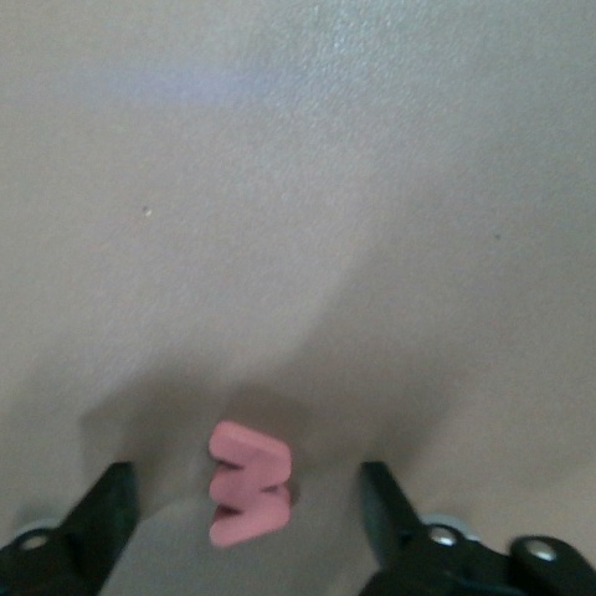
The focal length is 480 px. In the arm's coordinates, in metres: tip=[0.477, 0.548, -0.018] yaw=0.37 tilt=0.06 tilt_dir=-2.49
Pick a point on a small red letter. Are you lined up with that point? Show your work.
Small red letter: at (250, 484)
Spot straight below the gripper: (249, 474)
Gap right in the picture ~ 0.003 m
Gap up in the picture ~ 0.010 m (measured in the arm's xy plane; from this camera angle, the point appears below the landing spot)
Picture right, in the arm's axes = (cos(yaw), sin(yaw)) = (cos(0.37), sin(0.37)) = (0.932, 0.362)
Picture up, in the arm's axes = (-sin(yaw), cos(yaw)) = (-0.362, 0.932)
Move = gap right * picture right + gap up * picture up = 0.003 * (0.932, 0.362) + 0.010 * (-0.362, 0.932) = (-0.001, 0.010) m
New position = tip + move = (0.477, 0.548) + (-0.001, 0.010) = (0.476, 0.558) m
Distance to move = sqrt((-0.001)**2 + 0.010**2) = 0.010 m
Lined up (within 0.02 m)? 0.010 < 0.02, so yes
